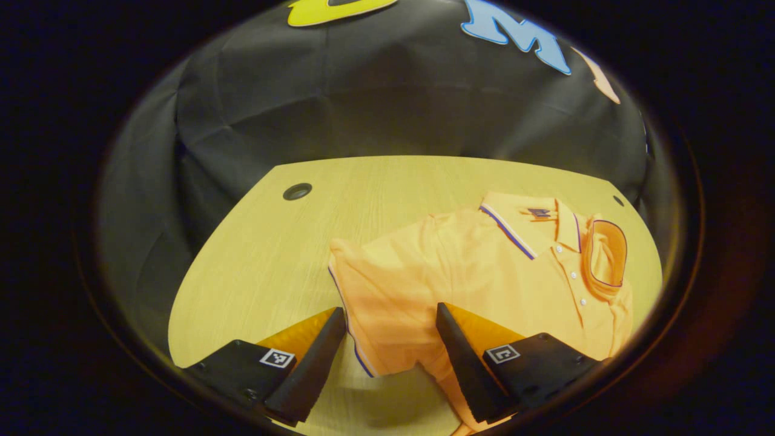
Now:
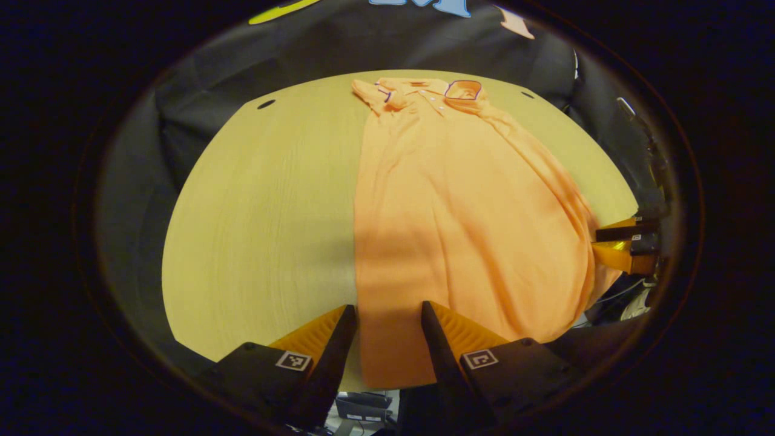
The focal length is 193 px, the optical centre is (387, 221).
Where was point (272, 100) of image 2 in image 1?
[307, 185]
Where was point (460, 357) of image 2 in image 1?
on the gripper
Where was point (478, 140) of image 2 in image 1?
out of view
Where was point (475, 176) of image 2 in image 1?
out of view
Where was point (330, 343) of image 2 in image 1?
on the gripper
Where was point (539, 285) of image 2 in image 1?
out of view
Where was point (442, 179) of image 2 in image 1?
out of view
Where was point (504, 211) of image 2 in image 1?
out of view
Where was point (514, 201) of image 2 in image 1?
out of view
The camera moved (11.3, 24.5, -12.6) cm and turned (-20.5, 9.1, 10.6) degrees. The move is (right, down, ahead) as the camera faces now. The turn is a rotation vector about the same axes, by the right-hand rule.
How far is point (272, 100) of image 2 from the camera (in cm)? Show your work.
In image 1: (307, 185)
Lens distortion: too large to triangulate
Depth by eye ≈ 39.0 cm
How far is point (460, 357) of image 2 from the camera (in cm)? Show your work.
In image 1: it moves with the camera, so can't triangulate
Depth by eye ≈ 6.4 cm
